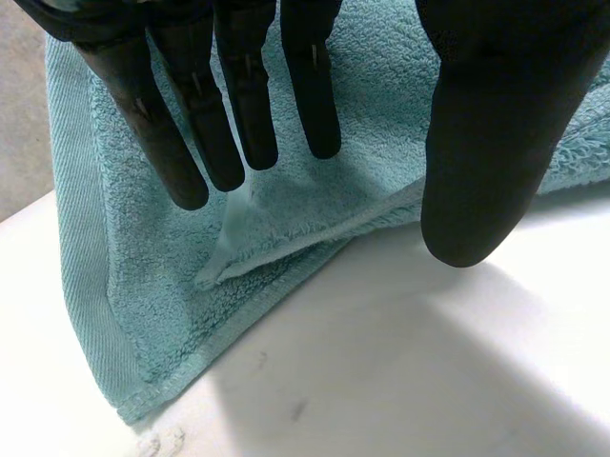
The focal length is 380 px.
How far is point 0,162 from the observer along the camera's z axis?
0.530 metres

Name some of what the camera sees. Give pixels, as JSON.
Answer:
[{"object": "teal towel", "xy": [114, 275]}, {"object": "white table", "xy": [428, 363]}]

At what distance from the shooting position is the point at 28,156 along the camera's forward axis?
542 millimetres

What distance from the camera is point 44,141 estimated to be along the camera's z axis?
21.45 inches

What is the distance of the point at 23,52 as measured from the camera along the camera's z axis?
0.499m

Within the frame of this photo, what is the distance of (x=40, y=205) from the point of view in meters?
0.529
